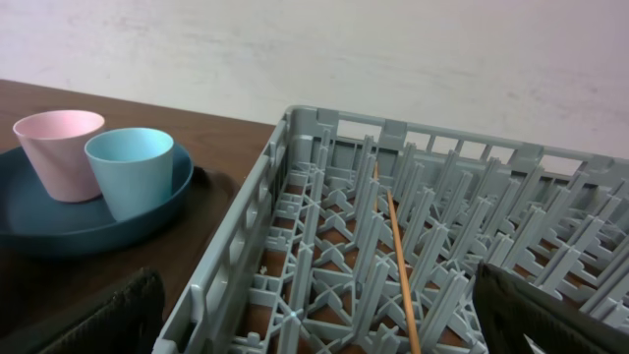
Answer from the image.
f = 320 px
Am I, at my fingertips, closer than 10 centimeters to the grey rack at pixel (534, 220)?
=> No.
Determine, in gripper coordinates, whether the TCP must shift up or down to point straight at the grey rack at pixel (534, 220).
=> Down.
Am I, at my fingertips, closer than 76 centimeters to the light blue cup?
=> Yes.
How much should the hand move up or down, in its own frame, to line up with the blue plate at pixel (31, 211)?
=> Down by 9.8 centimeters.
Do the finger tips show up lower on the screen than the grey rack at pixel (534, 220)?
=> Yes.
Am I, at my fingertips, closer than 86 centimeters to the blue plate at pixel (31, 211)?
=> Yes.
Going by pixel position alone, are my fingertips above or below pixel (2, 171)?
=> Below.
